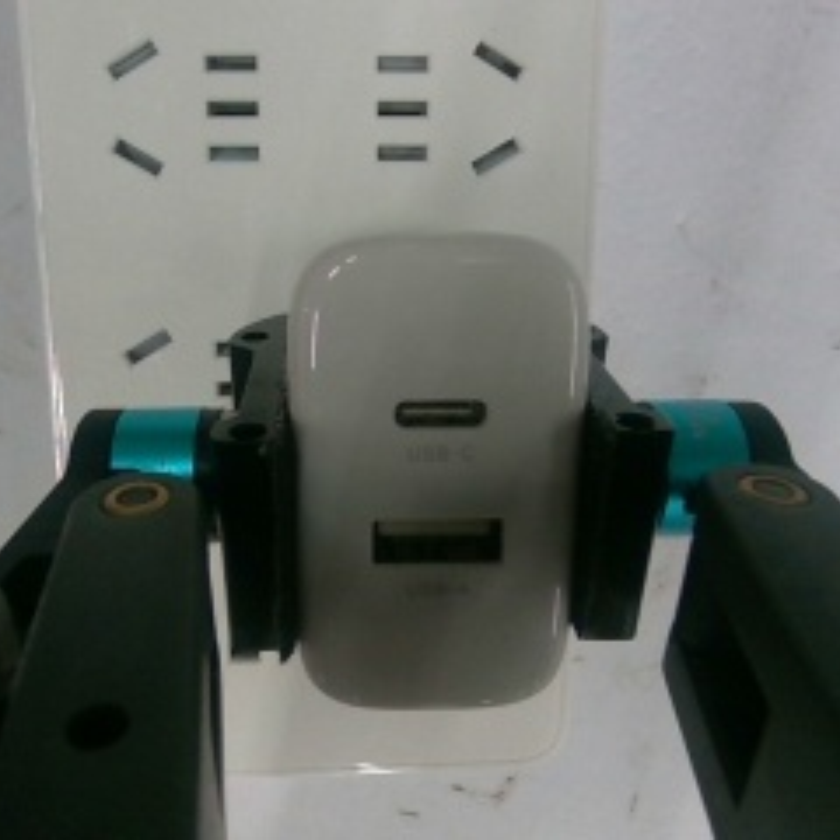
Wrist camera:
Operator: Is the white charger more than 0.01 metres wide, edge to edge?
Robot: Yes.
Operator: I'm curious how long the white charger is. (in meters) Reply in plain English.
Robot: Estimated 0.058 metres.
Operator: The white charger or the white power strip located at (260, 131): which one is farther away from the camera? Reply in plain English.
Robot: The white power strip is further away.
